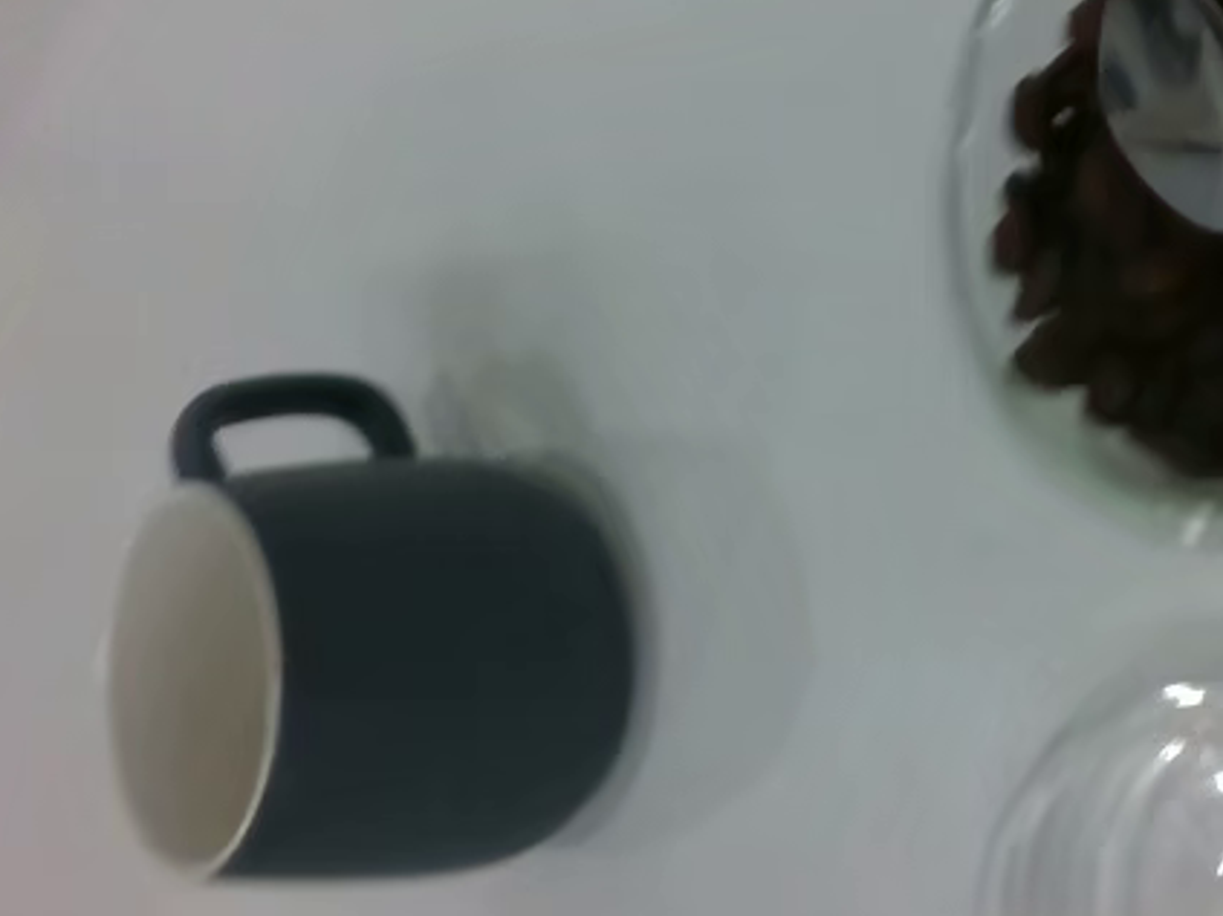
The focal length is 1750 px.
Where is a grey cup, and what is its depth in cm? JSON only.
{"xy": [380, 663], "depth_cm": 33.9}
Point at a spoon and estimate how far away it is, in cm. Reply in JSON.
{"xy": [1218, 145], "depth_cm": 20.5}
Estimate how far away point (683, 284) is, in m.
0.384
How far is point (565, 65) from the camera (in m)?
0.417
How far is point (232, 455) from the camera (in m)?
0.528
